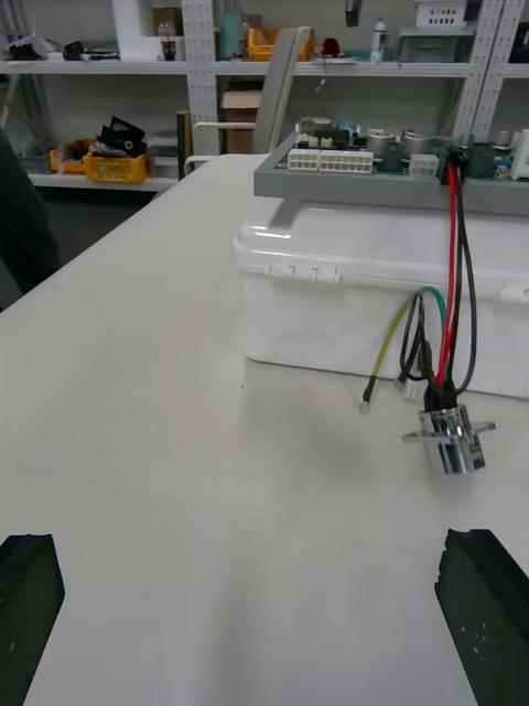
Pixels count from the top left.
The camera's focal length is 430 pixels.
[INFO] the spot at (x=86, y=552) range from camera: 0.219 meters.
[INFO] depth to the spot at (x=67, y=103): 2.892 meters.
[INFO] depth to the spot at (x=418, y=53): 2.239 meters.
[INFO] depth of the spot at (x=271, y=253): 0.297 meters.
